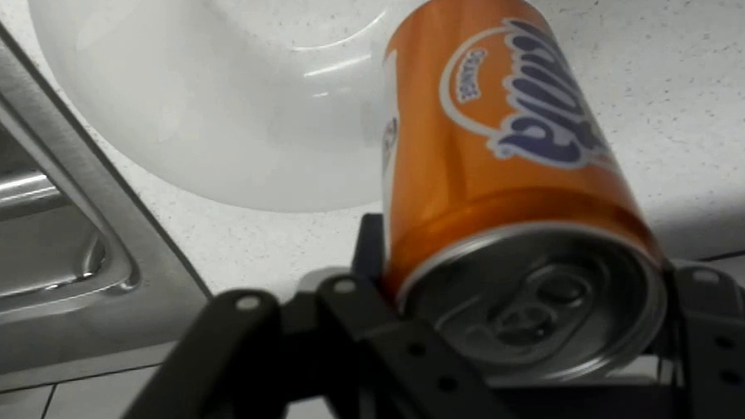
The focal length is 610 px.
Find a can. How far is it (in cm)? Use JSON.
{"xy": [525, 258], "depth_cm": 12.2}
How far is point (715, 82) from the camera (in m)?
0.384
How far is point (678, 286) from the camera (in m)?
0.119
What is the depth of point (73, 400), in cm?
58.6
